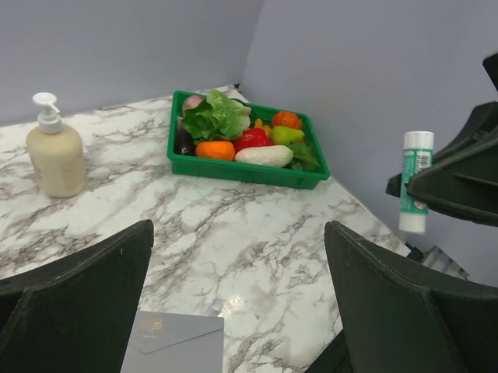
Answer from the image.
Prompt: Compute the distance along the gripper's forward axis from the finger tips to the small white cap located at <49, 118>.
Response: 290 mm more.

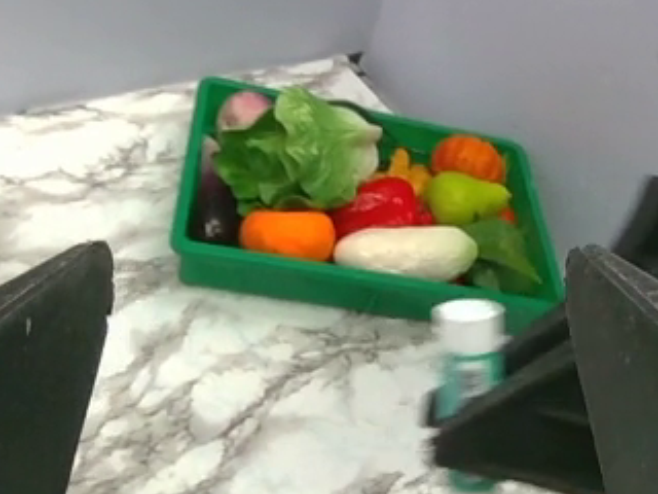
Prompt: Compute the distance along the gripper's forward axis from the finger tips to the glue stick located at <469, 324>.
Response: 45 mm more.

